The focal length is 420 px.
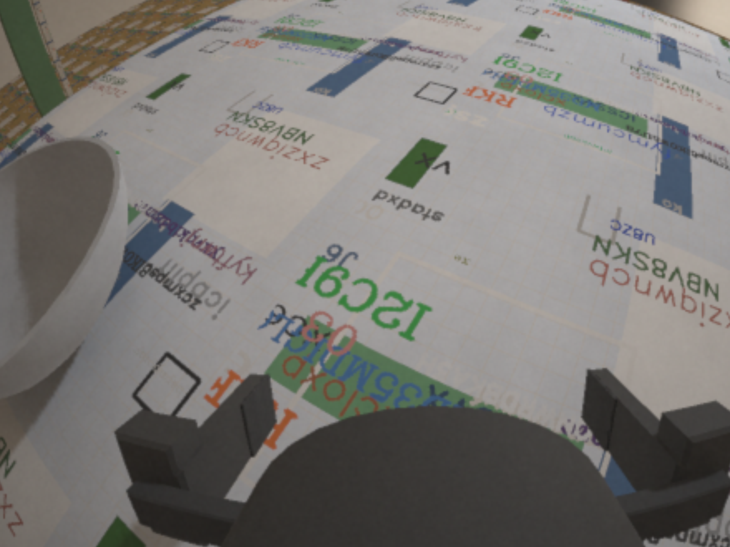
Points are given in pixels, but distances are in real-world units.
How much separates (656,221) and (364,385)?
161 millimetres

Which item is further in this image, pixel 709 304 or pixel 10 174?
pixel 10 174

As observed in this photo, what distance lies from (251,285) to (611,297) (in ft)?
0.487

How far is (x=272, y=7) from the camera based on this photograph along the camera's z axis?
39.4 cm

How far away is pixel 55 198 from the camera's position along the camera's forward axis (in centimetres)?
19.0

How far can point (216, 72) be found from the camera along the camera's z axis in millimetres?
298

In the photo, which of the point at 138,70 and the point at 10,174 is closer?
the point at 10,174

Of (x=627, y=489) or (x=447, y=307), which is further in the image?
(x=447, y=307)

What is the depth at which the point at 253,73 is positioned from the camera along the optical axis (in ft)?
0.945

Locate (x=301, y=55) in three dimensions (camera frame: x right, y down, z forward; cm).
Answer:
(-5.6, -17.1, 30.1)

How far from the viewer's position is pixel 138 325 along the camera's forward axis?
0.532ft

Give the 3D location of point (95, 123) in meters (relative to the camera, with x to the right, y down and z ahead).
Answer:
(-0.220, -0.111, 0.273)

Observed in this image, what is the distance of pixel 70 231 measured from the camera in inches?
7.53

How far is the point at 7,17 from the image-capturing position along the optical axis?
2.933 feet

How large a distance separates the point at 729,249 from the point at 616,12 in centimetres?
39.1

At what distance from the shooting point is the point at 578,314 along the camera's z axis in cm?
14.8

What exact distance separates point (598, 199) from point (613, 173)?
2.8cm
